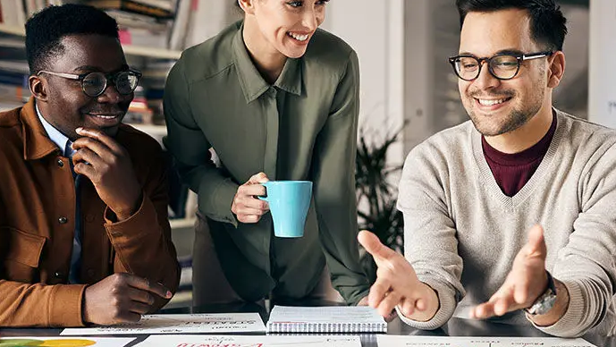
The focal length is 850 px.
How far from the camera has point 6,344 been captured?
4.51 feet

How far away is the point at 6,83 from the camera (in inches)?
131

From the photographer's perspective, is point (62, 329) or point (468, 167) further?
point (468, 167)

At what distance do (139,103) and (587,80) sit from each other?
6.41 feet

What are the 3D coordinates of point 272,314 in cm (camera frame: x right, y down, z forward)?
(-7, 26, 159)

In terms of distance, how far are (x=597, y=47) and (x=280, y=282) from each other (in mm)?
2016

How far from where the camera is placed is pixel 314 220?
7.25ft

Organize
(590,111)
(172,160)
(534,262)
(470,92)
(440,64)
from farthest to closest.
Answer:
(440,64)
(590,111)
(172,160)
(470,92)
(534,262)

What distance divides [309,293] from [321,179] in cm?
33

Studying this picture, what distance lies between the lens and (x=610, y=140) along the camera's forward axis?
1740 millimetres

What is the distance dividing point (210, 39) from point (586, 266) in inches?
43.3

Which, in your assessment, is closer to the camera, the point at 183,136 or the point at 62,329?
the point at 62,329

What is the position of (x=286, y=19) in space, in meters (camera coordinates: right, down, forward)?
(-0.05, -0.35, 1.97)

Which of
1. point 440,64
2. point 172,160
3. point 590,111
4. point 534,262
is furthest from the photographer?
point 440,64

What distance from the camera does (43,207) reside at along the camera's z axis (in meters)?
1.77

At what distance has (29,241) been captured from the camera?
174 cm

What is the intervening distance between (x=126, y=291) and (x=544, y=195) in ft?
2.79

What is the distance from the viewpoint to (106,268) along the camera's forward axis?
1.86 meters

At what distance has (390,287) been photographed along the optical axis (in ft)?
4.71

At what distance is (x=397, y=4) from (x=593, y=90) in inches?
46.5

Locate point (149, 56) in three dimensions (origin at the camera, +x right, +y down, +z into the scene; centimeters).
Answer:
(-71, -53, 394)

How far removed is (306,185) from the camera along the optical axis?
1619 millimetres
